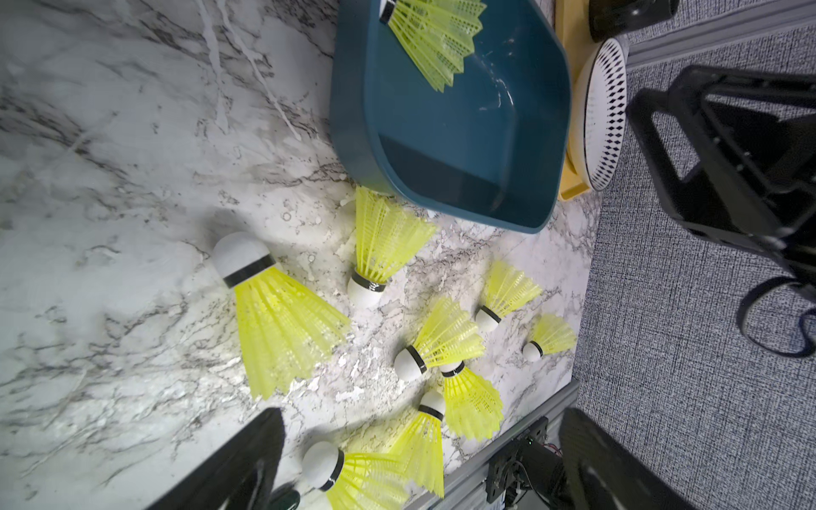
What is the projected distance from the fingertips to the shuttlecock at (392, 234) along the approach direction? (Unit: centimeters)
10.7 cm
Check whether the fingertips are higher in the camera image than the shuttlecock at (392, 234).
No
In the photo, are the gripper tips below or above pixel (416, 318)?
Below
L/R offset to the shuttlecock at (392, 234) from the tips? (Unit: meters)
Left by 0.015 m
